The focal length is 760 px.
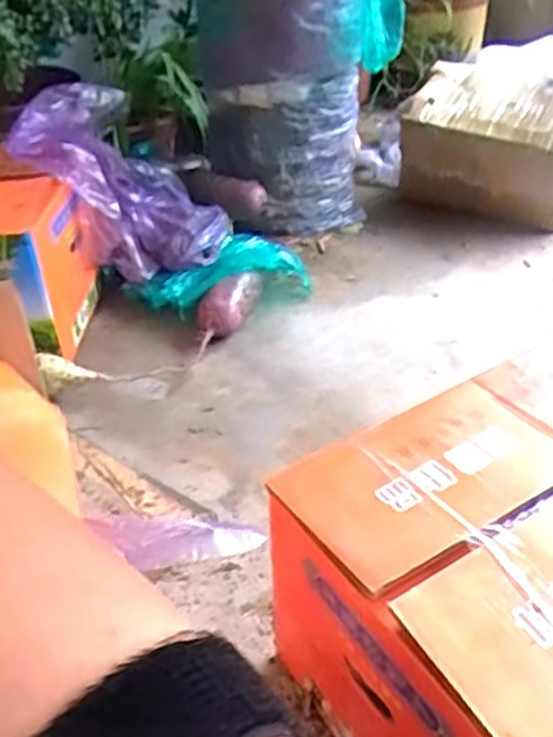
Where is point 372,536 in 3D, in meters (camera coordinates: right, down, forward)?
(0.069, 0.120, 0.543)

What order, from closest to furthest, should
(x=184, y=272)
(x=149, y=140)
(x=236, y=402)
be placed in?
(x=236, y=402)
(x=184, y=272)
(x=149, y=140)

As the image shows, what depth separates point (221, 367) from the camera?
1129mm

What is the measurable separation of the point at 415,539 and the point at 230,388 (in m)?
0.59

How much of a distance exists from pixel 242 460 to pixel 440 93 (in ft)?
2.53

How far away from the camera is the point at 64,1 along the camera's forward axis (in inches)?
48.68

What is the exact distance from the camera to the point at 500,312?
120.4 centimetres

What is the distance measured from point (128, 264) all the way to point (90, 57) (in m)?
0.46

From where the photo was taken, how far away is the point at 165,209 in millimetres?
1244

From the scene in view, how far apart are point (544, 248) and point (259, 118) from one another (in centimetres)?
54.6

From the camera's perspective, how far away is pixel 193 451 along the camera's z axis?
1.01m

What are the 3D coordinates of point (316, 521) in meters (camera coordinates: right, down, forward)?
(0.030, 0.113, 0.567)

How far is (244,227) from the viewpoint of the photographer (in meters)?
1.33

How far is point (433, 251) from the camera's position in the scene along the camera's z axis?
1.33 m

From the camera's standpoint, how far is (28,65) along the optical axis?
1335mm

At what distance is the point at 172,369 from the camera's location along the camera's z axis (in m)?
1.10

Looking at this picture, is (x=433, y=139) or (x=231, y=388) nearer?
(x=231, y=388)

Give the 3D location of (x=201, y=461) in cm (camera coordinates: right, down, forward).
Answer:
(-9.6, 11.9, 97.9)

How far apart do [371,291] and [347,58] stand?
368 mm

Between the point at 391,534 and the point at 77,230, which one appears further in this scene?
the point at 77,230

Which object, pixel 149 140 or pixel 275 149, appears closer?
pixel 275 149

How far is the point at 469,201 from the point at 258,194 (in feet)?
1.35

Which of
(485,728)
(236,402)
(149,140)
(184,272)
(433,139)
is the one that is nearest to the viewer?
(485,728)
